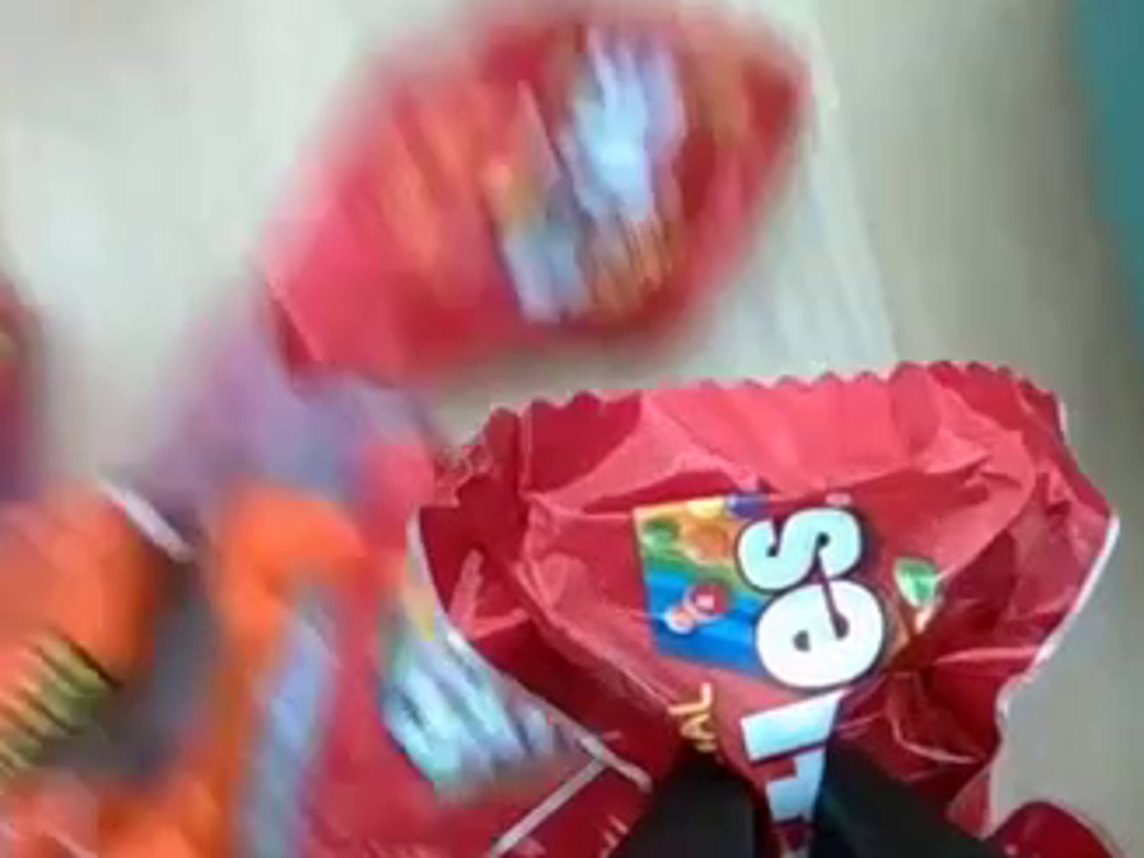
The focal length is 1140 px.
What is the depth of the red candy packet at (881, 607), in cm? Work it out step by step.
Real span ≈ 4.8 cm
Edges: (636, 765), (1083, 478)
Span in pixels = √((1083 − 636)² + (765 − 478)²) = 531 px
Distance from the camera = focal length × real span / span in pixels = 1140 × 4.8 / 531 = 10.3 cm
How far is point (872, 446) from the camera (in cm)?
10.0
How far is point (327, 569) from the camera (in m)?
0.158
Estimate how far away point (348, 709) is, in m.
0.155
